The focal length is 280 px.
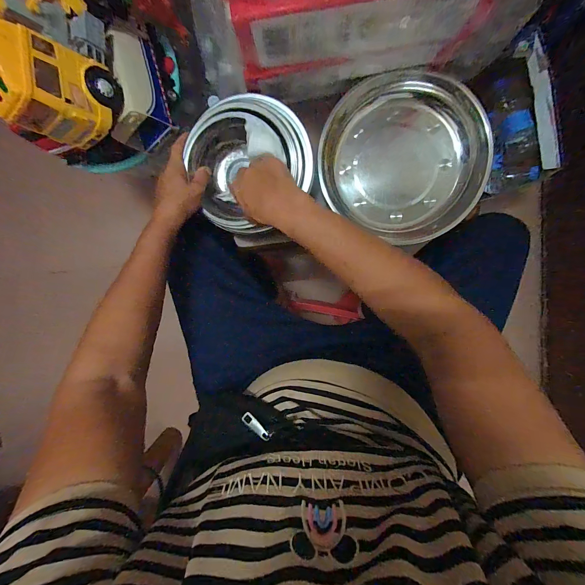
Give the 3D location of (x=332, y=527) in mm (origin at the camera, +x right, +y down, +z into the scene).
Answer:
(27, 160, 191)

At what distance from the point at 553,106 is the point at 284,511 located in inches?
36.42

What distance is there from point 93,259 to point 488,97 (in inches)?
48.23

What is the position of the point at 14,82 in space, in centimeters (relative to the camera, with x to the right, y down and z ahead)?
(-35.7, -26.9, 36.0)

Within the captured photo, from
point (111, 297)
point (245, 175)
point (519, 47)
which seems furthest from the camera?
point (519, 47)

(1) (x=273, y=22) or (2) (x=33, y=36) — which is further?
(2) (x=33, y=36)

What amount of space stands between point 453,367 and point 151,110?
1.945ft

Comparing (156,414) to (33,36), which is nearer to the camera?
(33,36)

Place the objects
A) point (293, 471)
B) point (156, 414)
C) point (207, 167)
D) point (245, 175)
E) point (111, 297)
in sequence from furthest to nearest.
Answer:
point (156, 414), point (207, 167), point (245, 175), point (111, 297), point (293, 471)

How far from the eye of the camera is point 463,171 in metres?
0.464

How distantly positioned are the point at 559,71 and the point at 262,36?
682 mm

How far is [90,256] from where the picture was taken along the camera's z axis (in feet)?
2.980

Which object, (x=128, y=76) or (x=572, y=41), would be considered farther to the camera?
(x=572, y=41)

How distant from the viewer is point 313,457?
0.242 m

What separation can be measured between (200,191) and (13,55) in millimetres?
273

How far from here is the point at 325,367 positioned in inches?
13.96

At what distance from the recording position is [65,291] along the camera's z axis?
0.862 metres

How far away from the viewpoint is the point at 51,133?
454mm

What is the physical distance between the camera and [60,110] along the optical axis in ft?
1.319

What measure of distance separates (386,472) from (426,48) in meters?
0.523

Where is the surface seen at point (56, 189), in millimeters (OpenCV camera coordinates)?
(-635, -277, 752)

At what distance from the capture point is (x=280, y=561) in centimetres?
17.1

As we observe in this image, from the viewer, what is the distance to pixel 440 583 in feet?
0.488
